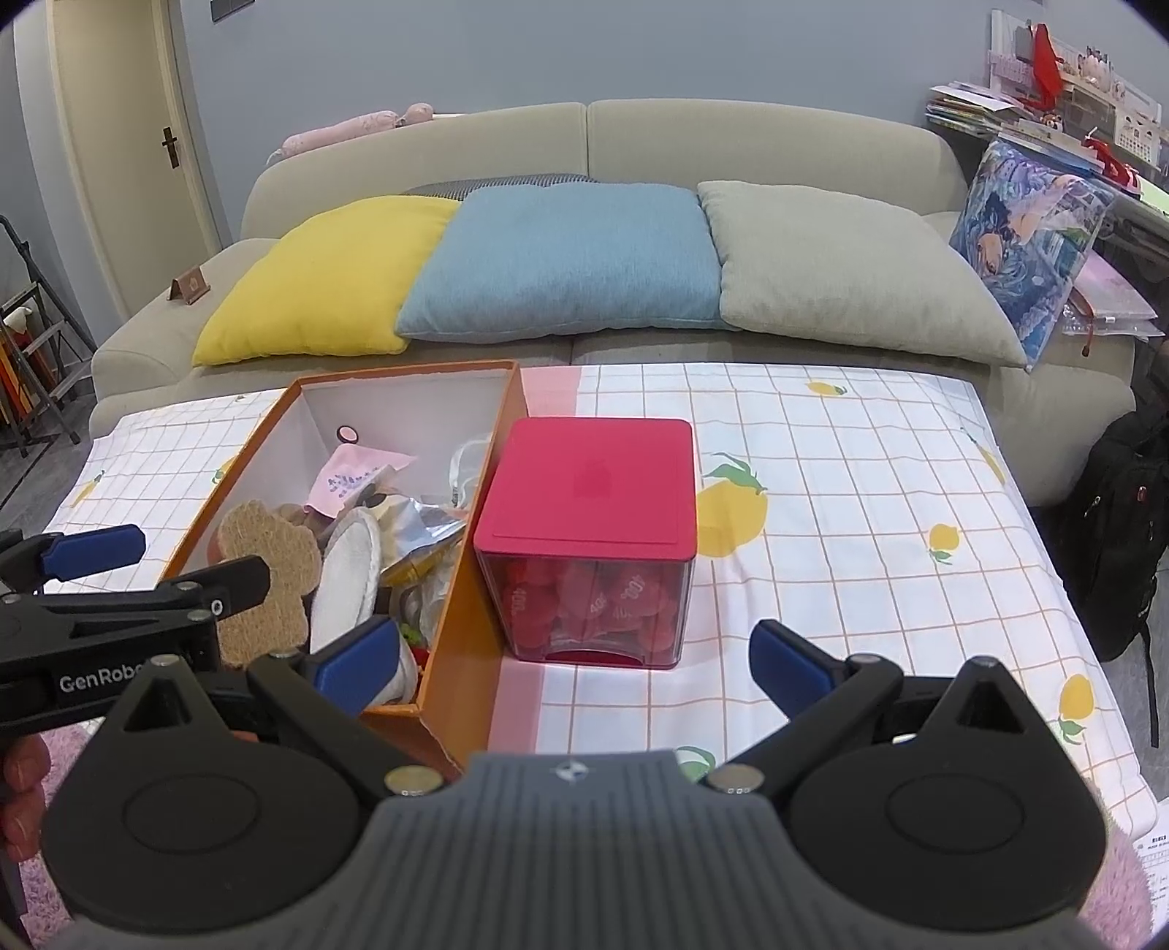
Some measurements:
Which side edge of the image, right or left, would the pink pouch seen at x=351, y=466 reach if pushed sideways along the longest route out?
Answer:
right
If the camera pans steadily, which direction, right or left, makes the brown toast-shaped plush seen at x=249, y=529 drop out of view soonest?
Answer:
right
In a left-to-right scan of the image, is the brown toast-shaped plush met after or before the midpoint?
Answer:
before
